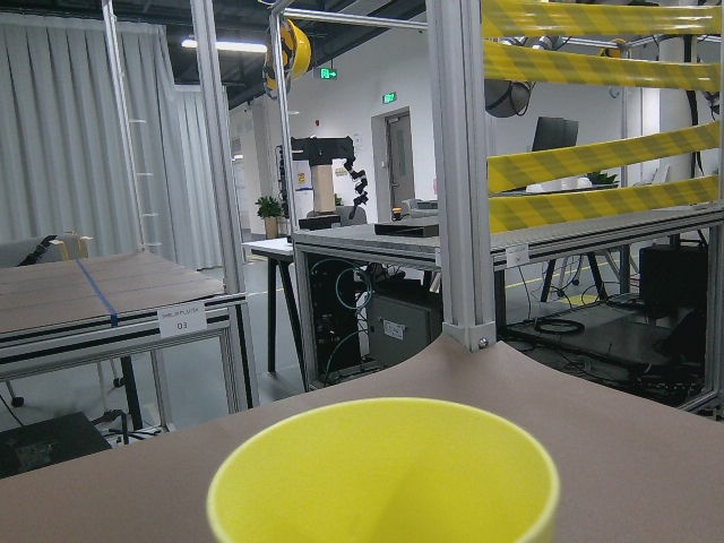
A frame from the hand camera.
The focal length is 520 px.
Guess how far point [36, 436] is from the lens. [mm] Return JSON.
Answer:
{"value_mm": 1493}
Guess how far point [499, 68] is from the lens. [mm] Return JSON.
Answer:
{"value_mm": 1305}
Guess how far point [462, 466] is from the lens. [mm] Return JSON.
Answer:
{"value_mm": 150}
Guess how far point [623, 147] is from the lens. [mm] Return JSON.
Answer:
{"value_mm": 1592}
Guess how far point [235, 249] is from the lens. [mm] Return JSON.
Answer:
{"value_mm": 963}
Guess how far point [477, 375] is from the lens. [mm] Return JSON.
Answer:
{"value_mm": 394}
